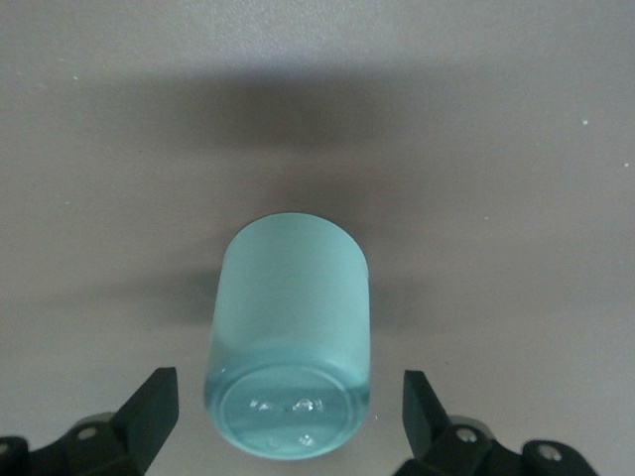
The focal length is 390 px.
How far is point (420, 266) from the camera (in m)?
0.20
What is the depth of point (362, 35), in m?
0.15
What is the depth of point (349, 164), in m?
0.17
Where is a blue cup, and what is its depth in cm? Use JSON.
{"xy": [290, 362], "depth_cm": 11.7}
